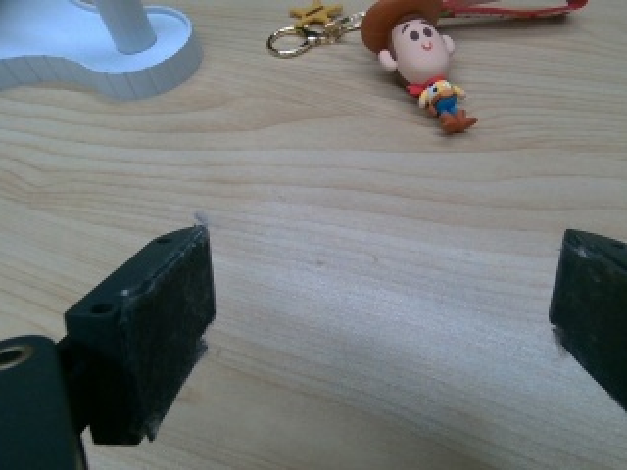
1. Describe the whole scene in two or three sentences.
Two black gripper fingers reach over a light wood-grain surface, with nothing between them. Near the top lies a cartoon cowboy keychain with gold metal fittings, a star charm and a red strap. At the top left is part of a white object with a wavy-edged base and an upright post.
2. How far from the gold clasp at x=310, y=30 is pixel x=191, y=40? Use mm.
As the crow flies, pixel x=191, y=40 to the gold clasp at x=310, y=30 is 62 millimeters.
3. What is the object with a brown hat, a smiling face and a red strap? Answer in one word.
Keychain
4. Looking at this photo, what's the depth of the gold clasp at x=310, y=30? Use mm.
From the lens, the gold clasp at x=310, y=30 is about 230 millimeters away.
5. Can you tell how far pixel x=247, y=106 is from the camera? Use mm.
From where the picture was taken, pixel x=247, y=106 is about 206 millimeters away.
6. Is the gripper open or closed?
Wide open
